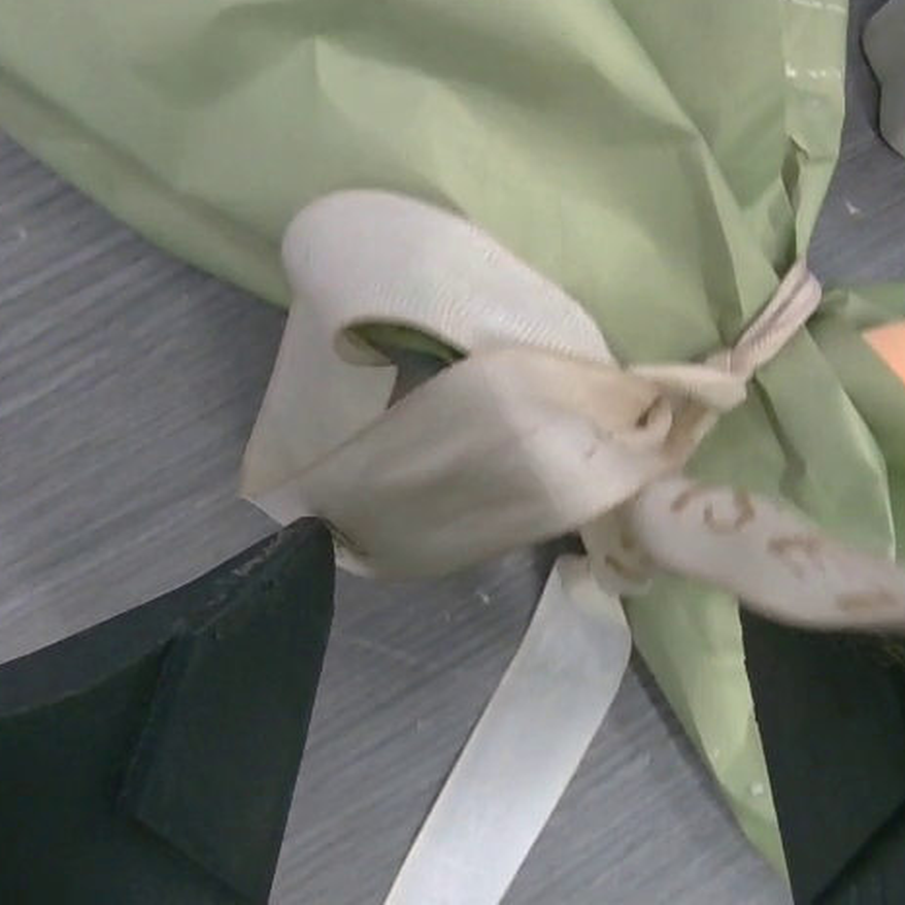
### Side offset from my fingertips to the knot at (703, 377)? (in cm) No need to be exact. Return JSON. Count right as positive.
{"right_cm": 3}

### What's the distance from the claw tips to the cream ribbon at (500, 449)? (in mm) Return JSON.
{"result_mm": 30}

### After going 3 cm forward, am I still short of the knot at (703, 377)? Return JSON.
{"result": false}

